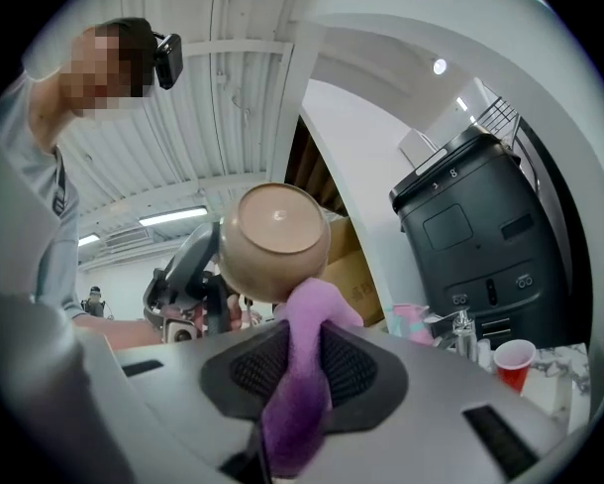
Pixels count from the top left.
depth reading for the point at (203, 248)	117 millimetres
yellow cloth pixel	yellow cloth not visible
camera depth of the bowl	100 millimetres
